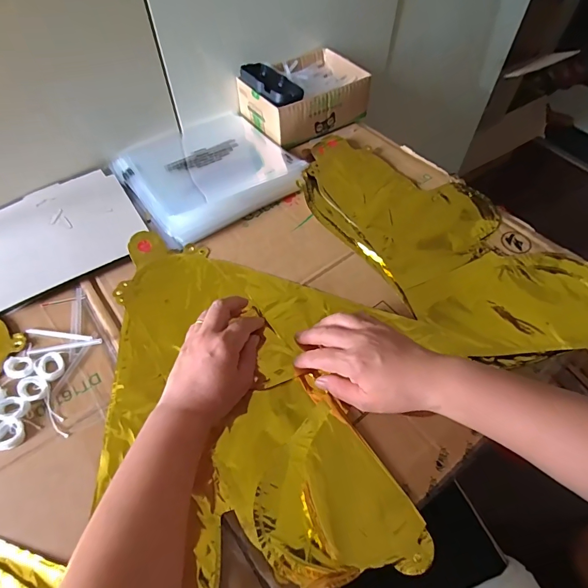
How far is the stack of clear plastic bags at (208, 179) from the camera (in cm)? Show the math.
Edge pixels: (160, 233), (303, 160)
True size ≈ 23.8 cm
Size in the image = √((303 - 160)² + (233 - 160)²) = 161 px
Focal length ≈ 390 px
Distance = focal length × true size / size in the image = 390 × 23.8 / 161 = 57.7 cm
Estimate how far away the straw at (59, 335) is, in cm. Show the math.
Edge pixels: (24, 331), (93, 338)
True size ≈ 7.6 cm
Size in the image = √((93 - 24)² + (338 - 331)²) = 69 px
Distance = focal length × true size / size in the image = 390 × 7.6 / 69 = 43.0 cm
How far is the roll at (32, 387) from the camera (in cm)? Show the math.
Edge pixels: (16, 388), (49, 388)
True size ≈ 3.3 cm
Size in the image = 49 - 16 = 33 px
Distance = focal length × true size / size in the image = 390 × 3.3 / 33 = 39.0 cm
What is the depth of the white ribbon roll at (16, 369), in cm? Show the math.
Edge pixels: (3, 367), (34, 367)
True size ≈ 3.2 cm
Size in the image = 34 - 3 = 31 px
Distance = focal length × true size / size in the image = 390 × 3.2 / 31 = 40.3 cm
